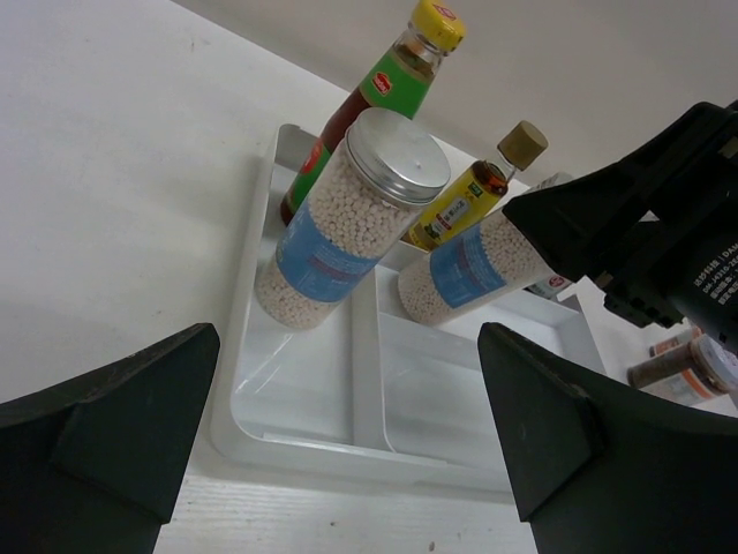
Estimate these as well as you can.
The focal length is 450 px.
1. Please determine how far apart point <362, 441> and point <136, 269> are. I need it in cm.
Estimated: 17.9 cm.
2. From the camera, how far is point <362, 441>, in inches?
Around 11.1 in.
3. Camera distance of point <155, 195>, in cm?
I'd say 32.1 cm.
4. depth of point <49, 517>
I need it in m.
It's roughly 0.072 m from the lens.
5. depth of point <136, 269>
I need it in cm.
Close to 28.3 cm.
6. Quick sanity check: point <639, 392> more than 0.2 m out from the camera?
no
